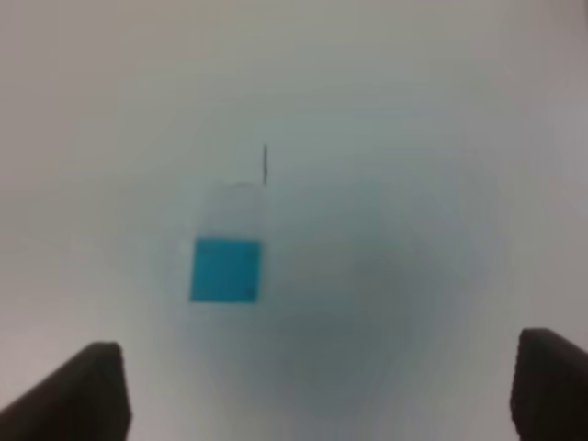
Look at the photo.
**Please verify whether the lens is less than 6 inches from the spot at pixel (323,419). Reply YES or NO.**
NO

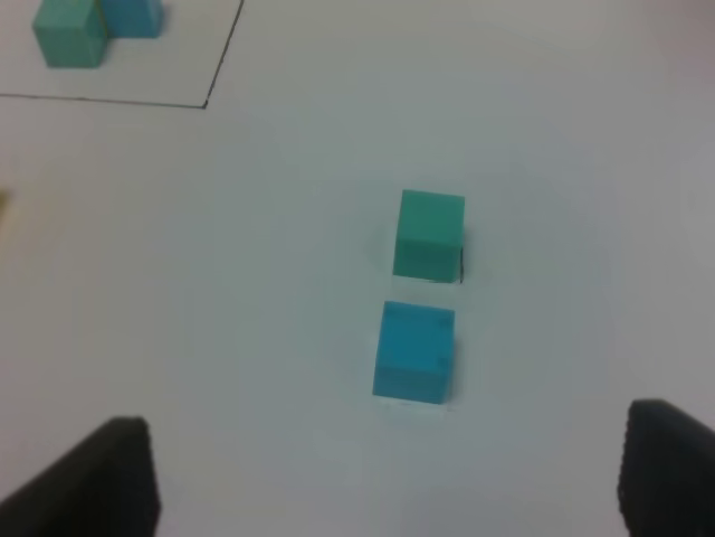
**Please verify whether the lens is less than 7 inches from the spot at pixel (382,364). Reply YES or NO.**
NO

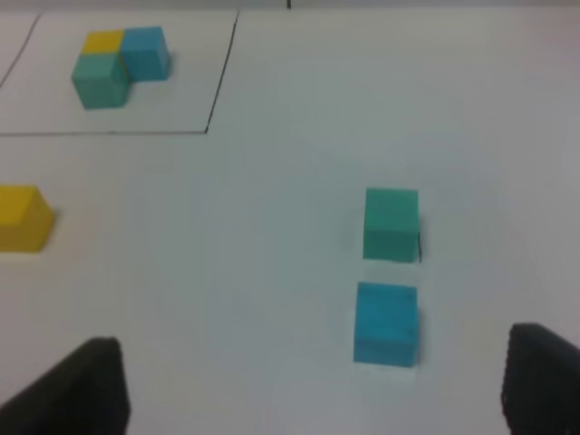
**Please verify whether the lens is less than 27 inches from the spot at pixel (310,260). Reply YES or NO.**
YES

